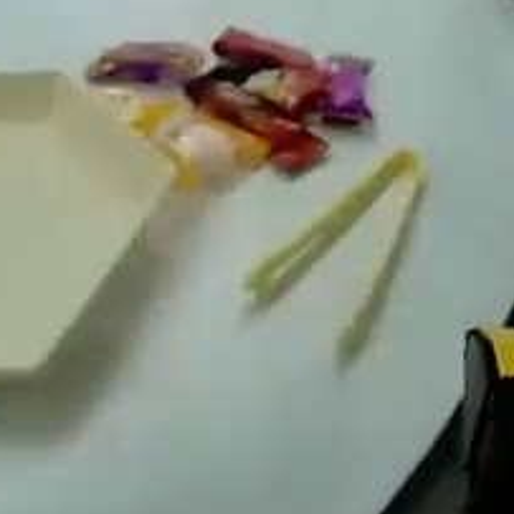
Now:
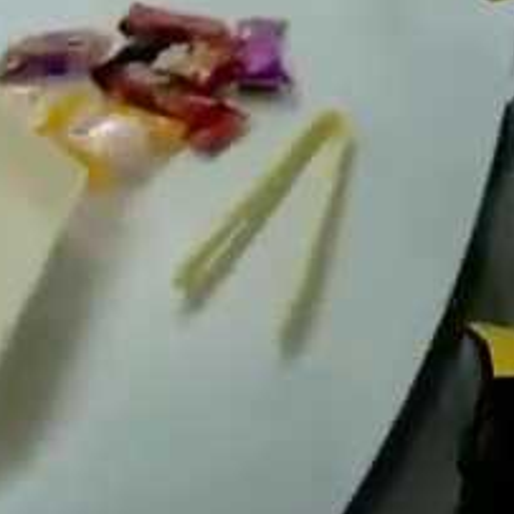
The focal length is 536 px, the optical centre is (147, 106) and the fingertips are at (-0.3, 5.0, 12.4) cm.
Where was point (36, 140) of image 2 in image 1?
[129, 133]
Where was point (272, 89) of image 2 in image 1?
[354, 123]
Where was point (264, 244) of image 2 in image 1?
[333, 262]
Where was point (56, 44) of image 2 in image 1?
[153, 53]
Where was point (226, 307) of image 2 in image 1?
[291, 314]
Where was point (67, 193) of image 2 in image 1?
[154, 184]
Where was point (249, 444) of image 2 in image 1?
[297, 443]
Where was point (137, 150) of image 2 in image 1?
[223, 160]
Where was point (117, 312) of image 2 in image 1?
[187, 304]
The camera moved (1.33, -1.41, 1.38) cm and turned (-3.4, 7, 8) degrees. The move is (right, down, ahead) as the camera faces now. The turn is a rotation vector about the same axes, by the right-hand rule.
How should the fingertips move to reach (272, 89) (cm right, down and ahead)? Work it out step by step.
Same point in image 1: (354, 123)
Lens distortion: large, but it has little effect on this depth
With the camera's turn undone = (354, 123) rotated by (3.4, -7, -8) degrees = (280, 68)
Shift in y = 68 - 89 = -21 px
Pixels from centre = 68 - 106 = -38 px
Depth = (focal length * move down - pixels from centre * move ahead) / shift = (536 * (-1.41) - (-38) * 1.38) / (-21) = (-755.76 - (-52.44)) / (-21) = -703.32 / (-21) = 33.5 cm
Right of the camera = (x - centre x) * depth / focal length = (272 - 147) * 33.5 / 536 = 7.8 cm
Down from the camera = (y - centre y) * depth / focal length = (89 - 106) * 33.5 / 536 = -1.1 cm
Offset = (right, down, depth) - fingertips = (7.8, -1.1, 33.5) - (-0.3, 5.0, 12.4) = (8.1, -6.1, 21.1) cm
Between the fingers? no
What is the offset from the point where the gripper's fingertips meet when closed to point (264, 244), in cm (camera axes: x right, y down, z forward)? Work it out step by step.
Same point in image 1: (333, 262)
Lens distortion: too large to triangulate
Depth by eye: about 23.2 cm
Right of the camera: about 5.3 cm
Down from the camera: about 6.2 cm
Offset = (right, down, depth) - fingertips = (5.3, 6.2, 23.2) - (-0.3, 5.0, 12.4) = (5.6, 1.2, 10.8) cm
Between the fingers? no
